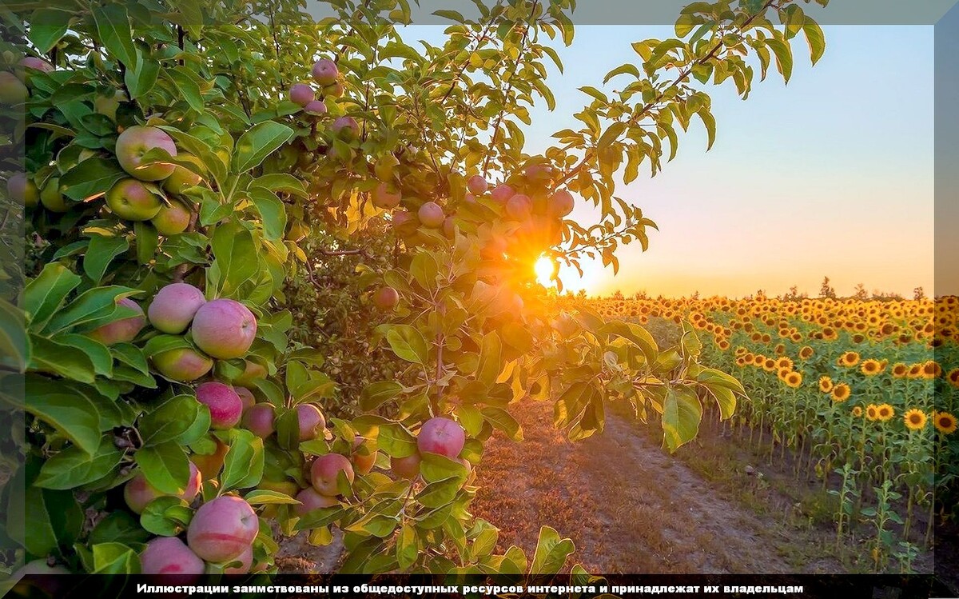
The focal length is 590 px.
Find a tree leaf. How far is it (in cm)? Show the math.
Position in the image: (259, 144)
Endpoints: (231, 166), (284, 125)
Apparent span = √((284 − 231)² + (166 − 125)²) = 67 px
Actual span ≈ 7.2 cm
Distance from the camera = focal length × actual span ÷ apparent span = 590 × 7.2 ÷ 67 = 63.4 cm
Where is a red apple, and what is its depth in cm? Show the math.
Position in the image: (149, 493)
Endpoints: (123, 497), (202, 481)
Apparent span = √((202 − 123)² + (497 − 481)²) = 81 px
Actual span ≈ 7.2 cm
Distance from the camera = focal length × actual span ÷ apparent span = 590 × 7.2 ÷ 81 = 52.4 cm
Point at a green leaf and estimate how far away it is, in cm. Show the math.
Position in the image: (93, 308)
Endpoints: (46, 327), (140, 292)
Apparent span = √((140 − 46)² + (327 − 292)²) = 100 px
Actual span ≈ 8.3 cm
Distance from the camera = focal length × actual span ÷ apparent span = 590 × 8.3 ÷ 100 = 49.0 cm
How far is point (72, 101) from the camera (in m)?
0.64
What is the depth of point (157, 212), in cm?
62.0
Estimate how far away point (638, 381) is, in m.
0.73
